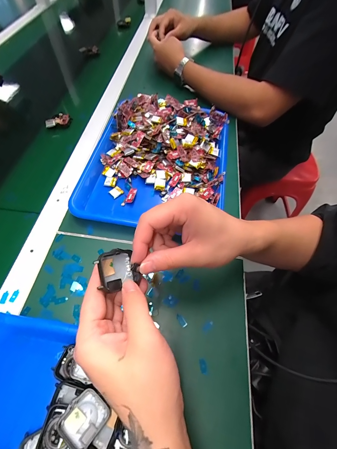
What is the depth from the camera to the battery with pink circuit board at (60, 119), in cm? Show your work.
Opposite edges: (45, 121), (72, 119)
Physical size across the view ≈ 6.1 cm
Apparent size = √((72 - 45)² + (121 - 119)²) = 27 px
Focal length ≈ 220 px
Distance from the camera = focal length · physical size / apparent size = 220 · 6.1 / 27 = 49.7 cm
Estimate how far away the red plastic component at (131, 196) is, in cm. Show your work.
Opposite edges: (134, 188), (128, 203)
Physical size across the view ≈ 2.9 cm
Apparent size = √((134 - 128)² + (203 - 188)²) = 16 px
Distance from the camera = focal length · physical size / apparent size = 220 · 2.9 / 16 = 39.9 cm
